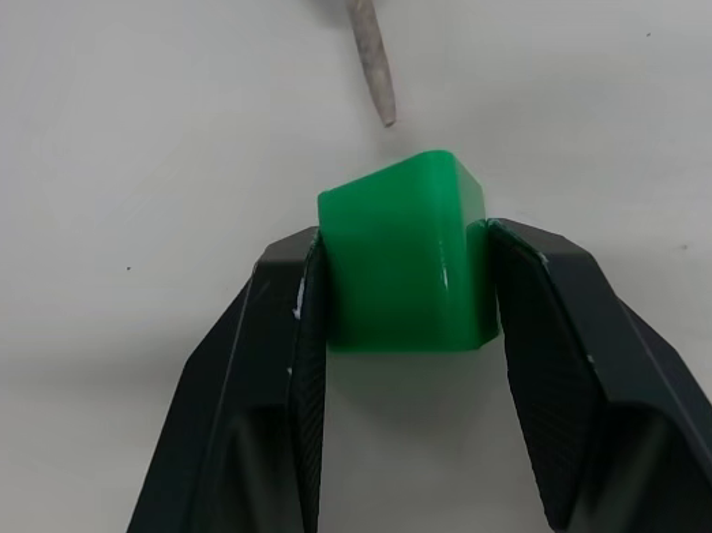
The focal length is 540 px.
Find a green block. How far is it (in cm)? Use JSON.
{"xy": [404, 240], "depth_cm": 8.1}
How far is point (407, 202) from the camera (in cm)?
8.2
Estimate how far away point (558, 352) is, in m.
0.064
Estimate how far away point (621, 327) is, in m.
0.062
